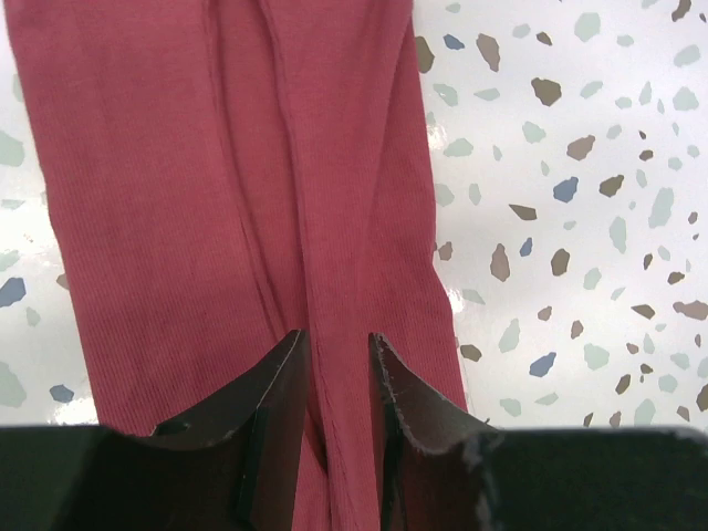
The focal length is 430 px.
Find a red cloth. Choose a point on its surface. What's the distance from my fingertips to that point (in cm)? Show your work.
Where the fingertips would meet: at (337, 340), depth ≈ 14.8 cm
Red cloth: at (232, 148), depth ≈ 19.9 cm
Ahead = object depth - fingertip depth = 19.9 - 14.8 = 5.1 cm
Right of the fingertips ≈ -5.1 cm
Down from the fingertips ≈ -8.0 cm
Total distance = √(ahead² + right² + down²) = √(5.1² + (-5.1)² + (-8.0)²) = 10.8 cm
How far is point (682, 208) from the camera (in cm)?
27.0
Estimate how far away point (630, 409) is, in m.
0.269
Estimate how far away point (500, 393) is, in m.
0.246
